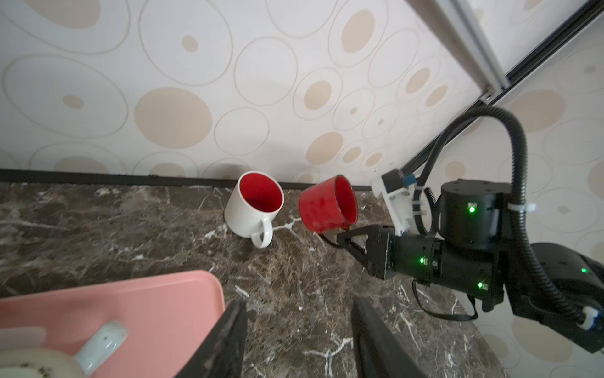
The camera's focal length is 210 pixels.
[request] Would shoving the pink tray at (170, 307) leftward bring it closer to the middle of the picture?
[reply] no
[request] If the image centre were the origin and the x-axis pointed left, would the pink tray at (170, 307)'s x value be positive or negative?
[reply] positive
